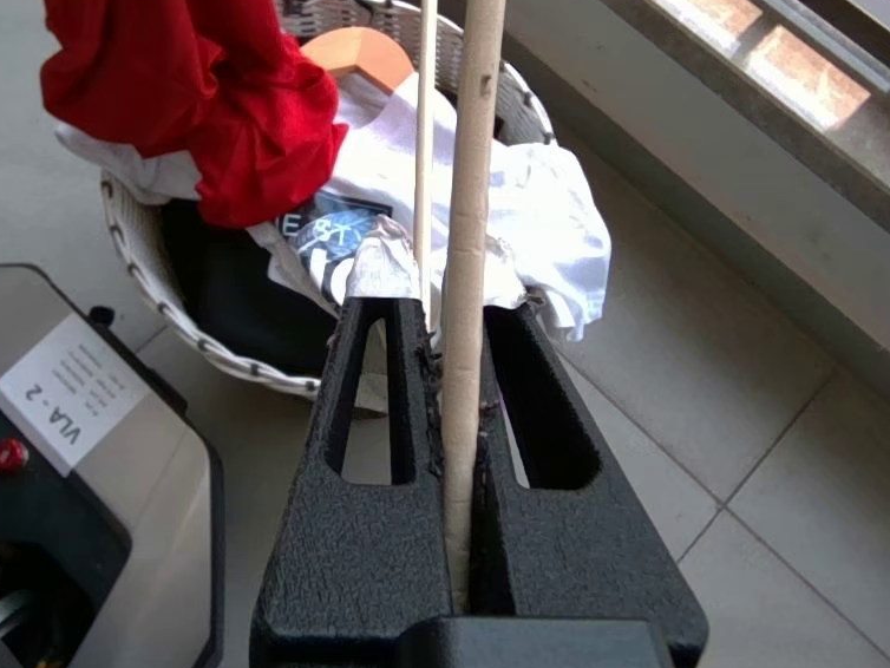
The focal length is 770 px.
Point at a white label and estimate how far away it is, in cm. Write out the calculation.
Location: (70, 387)
Edges: (24, 434), (113, 350)
Span in the image = sqrt((113 - 24)^2 + (434 - 350)^2) = 122 px
True span: about 9.6 cm
Depth = focal length * true span / span in the image = 770 * 9.6 / 122 = 60.6 cm
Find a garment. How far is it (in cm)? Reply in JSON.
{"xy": [180, 74], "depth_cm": 49.0}
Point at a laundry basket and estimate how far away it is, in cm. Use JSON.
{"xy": [316, 10], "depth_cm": 67.9}
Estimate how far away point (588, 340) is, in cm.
92.2
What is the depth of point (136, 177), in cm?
61.2
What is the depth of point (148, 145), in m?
0.58
